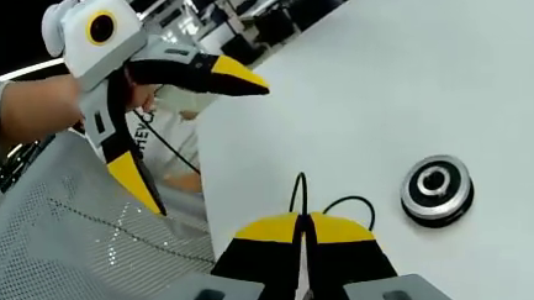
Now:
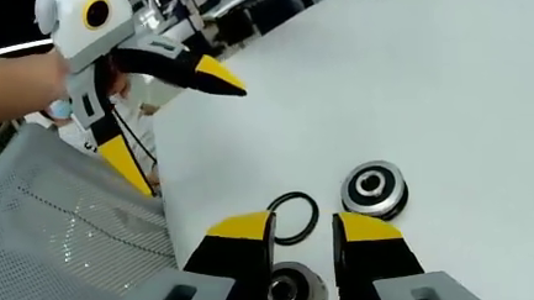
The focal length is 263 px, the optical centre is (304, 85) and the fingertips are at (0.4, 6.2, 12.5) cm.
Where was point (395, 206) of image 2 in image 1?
[461, 206]
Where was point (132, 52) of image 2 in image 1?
[146, 63]
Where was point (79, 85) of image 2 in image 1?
[92, 103]
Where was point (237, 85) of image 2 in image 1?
[258, 84]
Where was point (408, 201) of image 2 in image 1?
[474, 200]
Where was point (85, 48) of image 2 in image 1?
[95, 65]
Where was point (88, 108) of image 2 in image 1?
[99, 125]
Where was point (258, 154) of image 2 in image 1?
[303, 156]
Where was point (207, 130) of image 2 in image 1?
[245, 134]
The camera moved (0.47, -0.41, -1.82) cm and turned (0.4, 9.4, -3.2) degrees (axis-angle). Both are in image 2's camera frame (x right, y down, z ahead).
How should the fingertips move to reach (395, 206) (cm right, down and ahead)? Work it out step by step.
Match in image 1: (461, 206)
Lens distortion: too large to triangulate
Depth ≈ 14.1 cm
Right of the camera ≈ 5.6 cm
Down from the camera ≈ 7.4 cm
From the fingertips = (right, down, depth) − fingertips = (5.6, 7.4, 14.1) − (0.4, 6.2, 12.5) = (5.2, 1.2, 1.6) cm
Would closing now pinch that exact spot? no
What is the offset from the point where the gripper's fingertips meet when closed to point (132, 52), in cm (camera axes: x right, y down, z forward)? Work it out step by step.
Match in image 1: (146, 63)
Lens distortion: too large to triangulate
Depth ≈ 19.4 cm
Right of the camera ≈ -15.1 cm
Down from the camera ≈ -2.9 cm
From the fingertips = (right, down, depth) − fingertips = (-15.1, -2.9, 19.4) − (0.4, 6.2, 12.5) = (-15.5, -9.1, 6.9) cm
Would closing now pinch that exact spot? no
